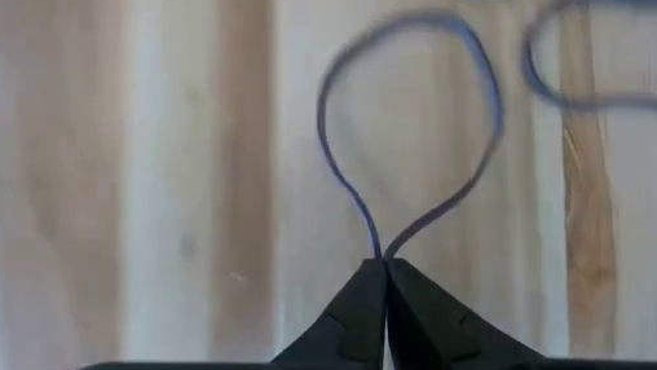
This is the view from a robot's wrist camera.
Prompt: The spot at pixel (342, 339) vs the spot at pixel (338, 180), which is nearer the lens?
Options: the spot at pixel (338, 180) | the spot at pixel (342, 339)
Response: the spot at pixel (342, 339)

Prompt: Range to the spot at pixel (301, 100)?
Options: 63 mm | 31 mm | 127 mm
Response: 127 mm

Prompt: Is the camera more than 300 mm away from the spot at pixel (430, 194)?
Options: No | Yes
Response: No

Prompt: how far is the spot at pixel (301, 100) from the spot at pixel (338, 180) in real life
Options: 54 mm | 26 mm | 38 mm
Response: 26 mm

Prompt: Give the depth of the spot at pixel (82, 202) relative to the camera.
Options: 125 mm | 228 mm
Response: 125 mm

Prompt: Give me the depth of the spot at pixel (327, 172).
Options: 70 mm | 125 mm
Response: 125 mm

Prompt: Need depth of the spot at pixel (83, 115) from the camera.
Options: 75 mm | 128 mm
Response: 128 mm

Prompt: Can you estimate how far the spot at pixel (83, 115) is from the spot at pixel (82, 202)?
Options: 14 mm | 26 mm | 48 mm
Response: 26 mm

